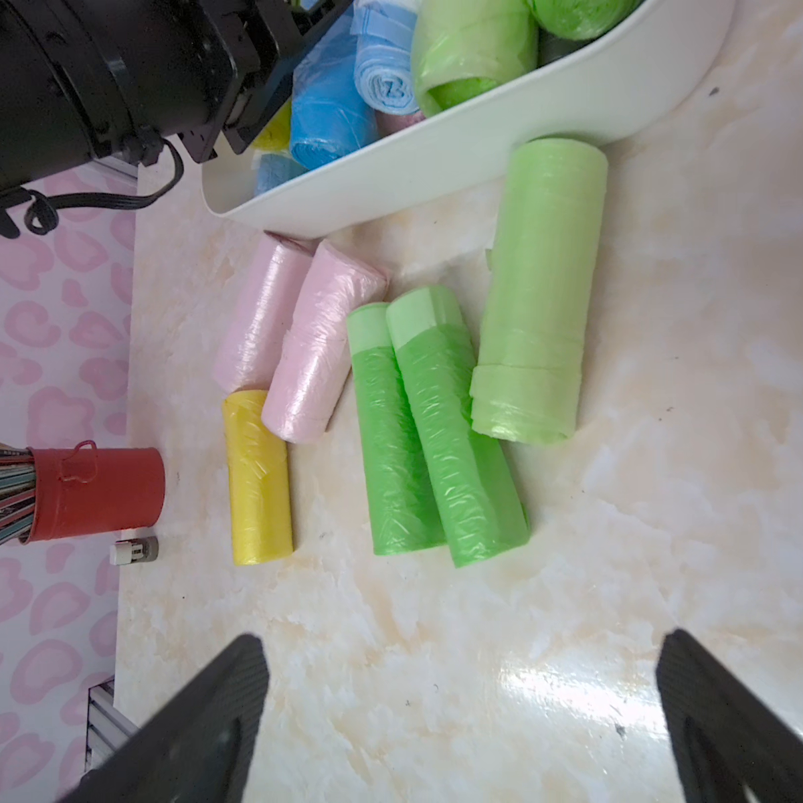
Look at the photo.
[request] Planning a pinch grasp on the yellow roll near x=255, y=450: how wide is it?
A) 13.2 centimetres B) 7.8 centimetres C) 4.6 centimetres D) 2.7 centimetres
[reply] C)
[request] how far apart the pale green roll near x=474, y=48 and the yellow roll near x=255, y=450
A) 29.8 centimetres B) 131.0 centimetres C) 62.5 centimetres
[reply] A)
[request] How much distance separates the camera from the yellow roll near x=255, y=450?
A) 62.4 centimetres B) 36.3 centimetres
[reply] B)
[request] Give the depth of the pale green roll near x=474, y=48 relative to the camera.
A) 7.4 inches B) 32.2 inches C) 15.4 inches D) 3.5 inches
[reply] A)
